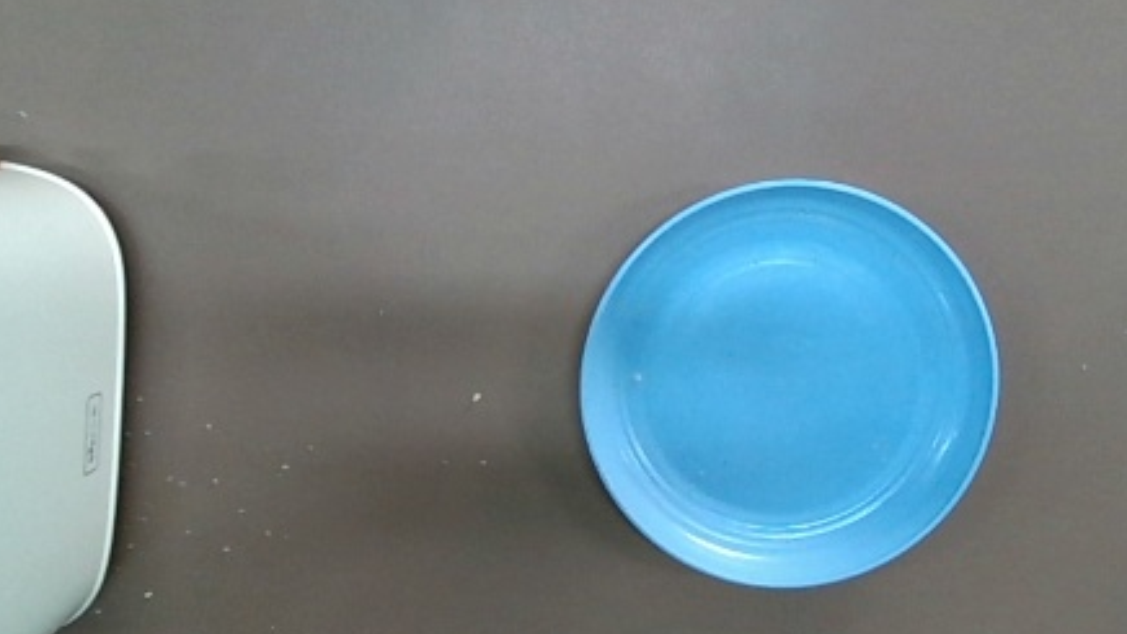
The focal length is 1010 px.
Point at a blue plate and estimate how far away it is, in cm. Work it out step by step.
Position in the image: (792, 366)
Edges: (582, 384), (996, 384)
Size in pixels = 996 - 582 = 414 px
Physical size ≈ 19.8 cm
Depth = focal length × physical size / size in pixels = 1010 × 19.8 / 414 = 48.3 cm
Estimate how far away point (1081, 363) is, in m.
0.501
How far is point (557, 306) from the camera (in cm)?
49.5
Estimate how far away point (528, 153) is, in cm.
48.5
